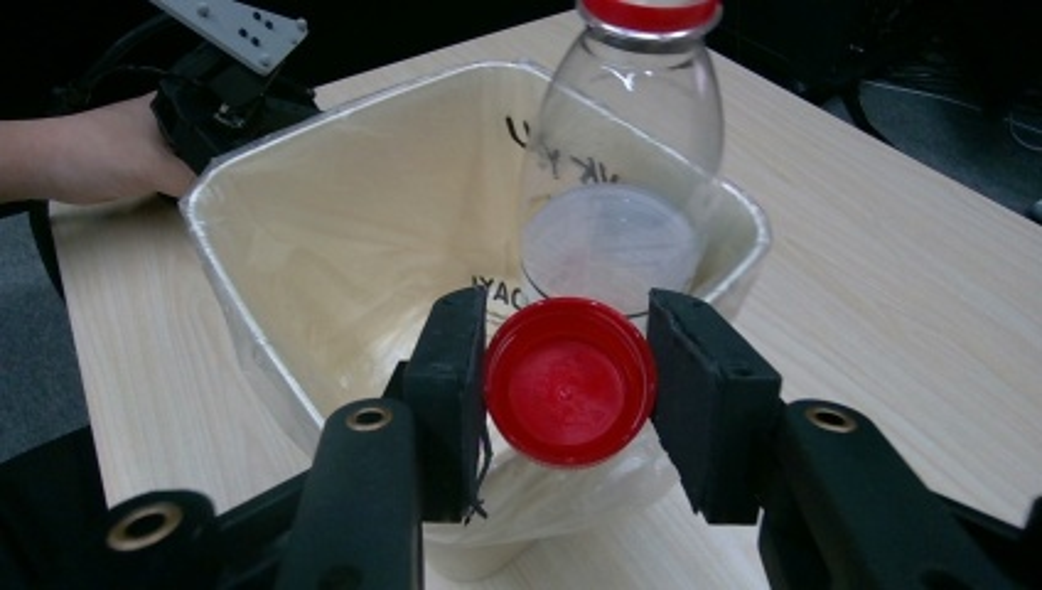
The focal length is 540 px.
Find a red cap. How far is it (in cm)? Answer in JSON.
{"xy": [566, 379], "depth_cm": 9.4}
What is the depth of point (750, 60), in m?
1.720
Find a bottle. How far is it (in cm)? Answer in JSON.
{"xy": [627, 136], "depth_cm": 13.5}
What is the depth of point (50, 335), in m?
1.101
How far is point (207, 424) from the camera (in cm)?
28.4
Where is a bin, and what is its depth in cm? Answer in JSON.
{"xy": [372, 222], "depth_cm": 25.7}
